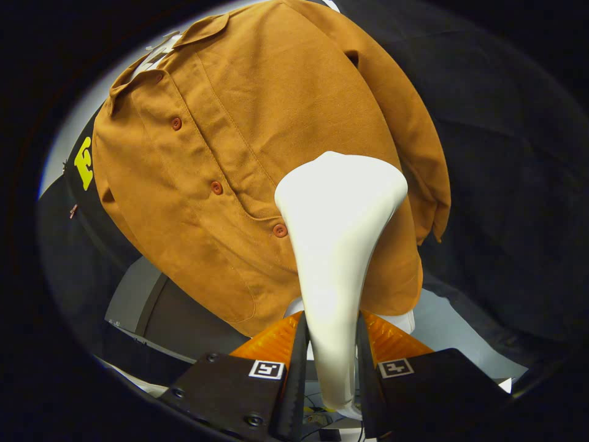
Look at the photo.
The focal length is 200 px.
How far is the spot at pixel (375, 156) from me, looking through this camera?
0.165m.

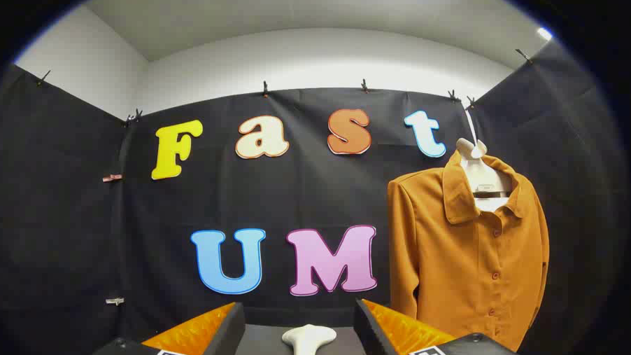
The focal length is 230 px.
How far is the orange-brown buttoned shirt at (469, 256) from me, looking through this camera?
0.342m.

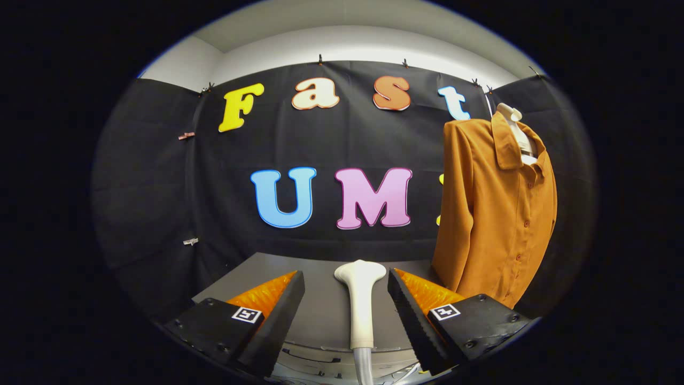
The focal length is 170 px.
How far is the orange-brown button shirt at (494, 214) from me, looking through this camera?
0.250m.

